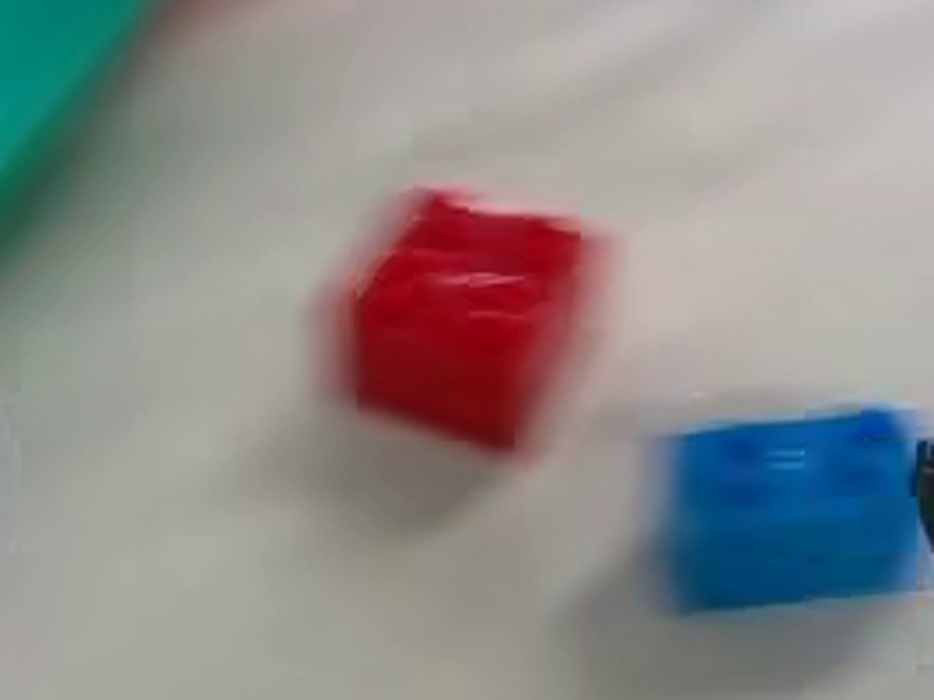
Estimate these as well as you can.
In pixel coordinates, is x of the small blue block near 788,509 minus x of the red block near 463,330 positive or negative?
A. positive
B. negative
A. positive
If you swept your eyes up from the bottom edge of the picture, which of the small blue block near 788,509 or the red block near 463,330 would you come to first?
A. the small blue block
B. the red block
A. the small blue block
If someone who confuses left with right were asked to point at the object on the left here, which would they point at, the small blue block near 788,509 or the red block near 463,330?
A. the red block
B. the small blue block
B. the small blue block
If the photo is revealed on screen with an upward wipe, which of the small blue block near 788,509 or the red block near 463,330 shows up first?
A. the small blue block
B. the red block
A. the small blue block
